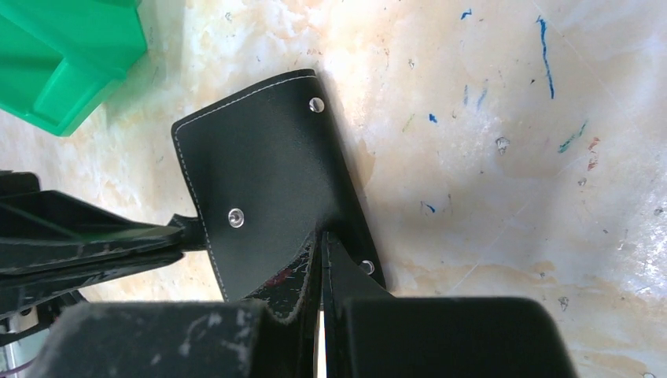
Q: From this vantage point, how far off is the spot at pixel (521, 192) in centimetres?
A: ~11.3 centimetres
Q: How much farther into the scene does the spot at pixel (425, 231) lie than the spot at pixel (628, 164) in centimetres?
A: ~4.0 centimetres
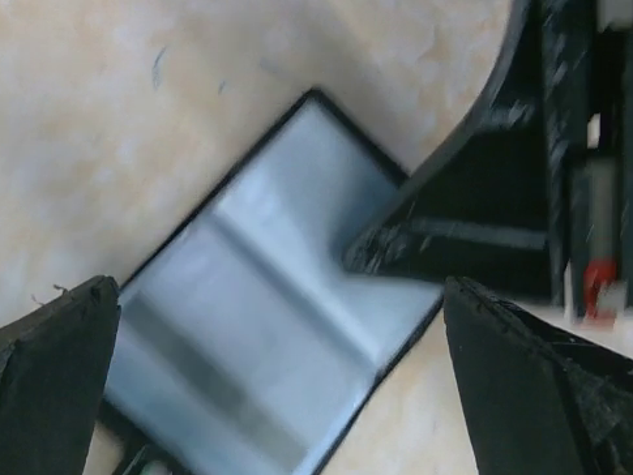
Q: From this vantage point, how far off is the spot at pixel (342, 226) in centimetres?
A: ~23.8 centimetres
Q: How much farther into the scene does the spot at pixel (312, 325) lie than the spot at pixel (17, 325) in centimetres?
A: ~11.9 centimetres
